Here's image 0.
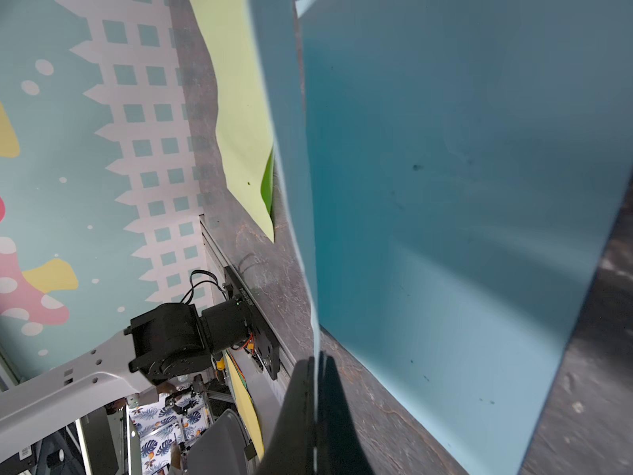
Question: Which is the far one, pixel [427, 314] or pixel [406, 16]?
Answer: Pixel [427, 314]

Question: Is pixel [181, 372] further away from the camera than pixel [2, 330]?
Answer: No

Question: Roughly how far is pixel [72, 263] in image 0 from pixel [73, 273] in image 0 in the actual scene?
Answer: About 2.1 cm

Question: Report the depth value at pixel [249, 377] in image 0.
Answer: About 54.4 cm

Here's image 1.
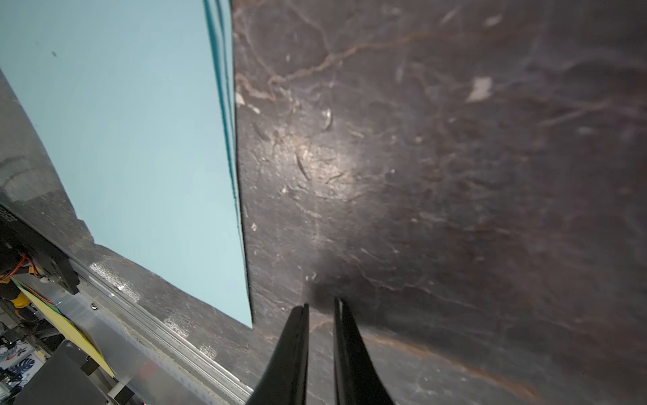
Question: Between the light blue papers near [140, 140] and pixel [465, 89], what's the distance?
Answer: About 12.2 cm

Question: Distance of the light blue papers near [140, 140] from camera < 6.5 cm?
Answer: No

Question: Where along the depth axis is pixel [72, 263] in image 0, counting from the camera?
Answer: About 52.1 cm

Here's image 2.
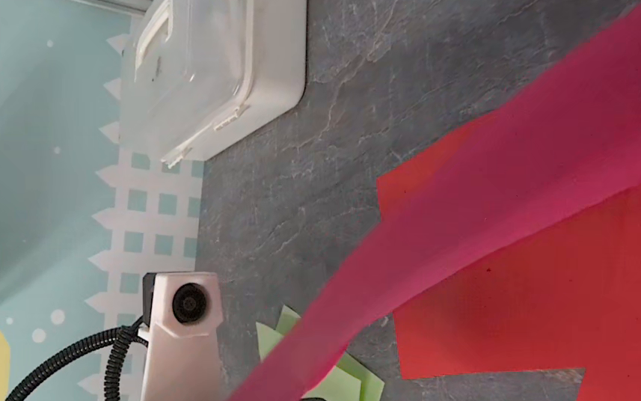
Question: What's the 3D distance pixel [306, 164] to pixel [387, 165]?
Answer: About 11.4 cm

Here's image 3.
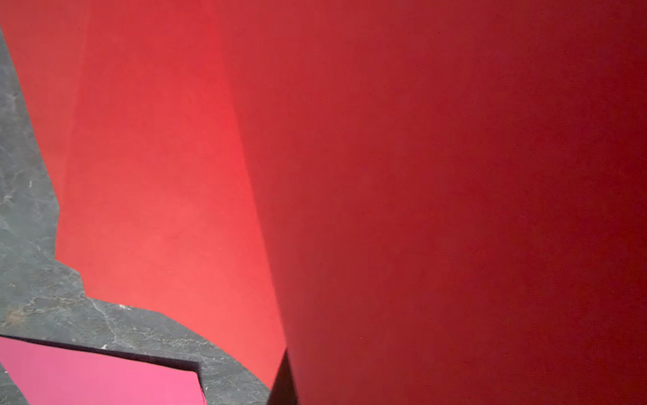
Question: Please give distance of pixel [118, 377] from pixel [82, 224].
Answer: About 12.9 cm

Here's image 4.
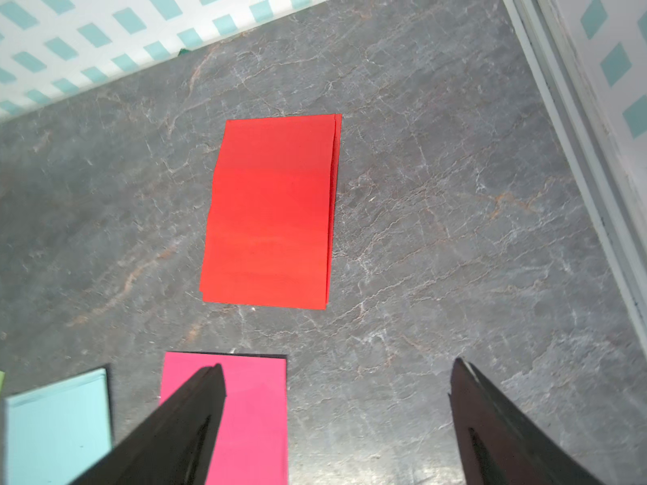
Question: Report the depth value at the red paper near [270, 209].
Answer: About 32.5 cm

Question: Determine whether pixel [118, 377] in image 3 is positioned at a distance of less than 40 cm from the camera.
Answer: Yes

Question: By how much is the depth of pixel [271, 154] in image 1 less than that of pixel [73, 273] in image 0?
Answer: 45.2 cm

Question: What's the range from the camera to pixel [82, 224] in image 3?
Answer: About 13.0 cm

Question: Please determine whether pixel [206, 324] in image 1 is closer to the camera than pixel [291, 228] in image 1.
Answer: No

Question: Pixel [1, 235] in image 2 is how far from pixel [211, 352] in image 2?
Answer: About 51.8 cm

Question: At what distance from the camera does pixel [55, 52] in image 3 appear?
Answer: About 9.3 cm

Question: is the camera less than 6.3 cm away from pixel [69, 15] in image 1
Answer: No

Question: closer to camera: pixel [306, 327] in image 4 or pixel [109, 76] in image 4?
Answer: Pixel [306, 327] in image 4

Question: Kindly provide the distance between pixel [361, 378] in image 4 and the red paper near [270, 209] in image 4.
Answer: About 19.9 cm

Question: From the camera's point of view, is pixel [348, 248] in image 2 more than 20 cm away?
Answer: Yes

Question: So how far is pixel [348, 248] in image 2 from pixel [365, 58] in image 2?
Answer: About 15.1 cm

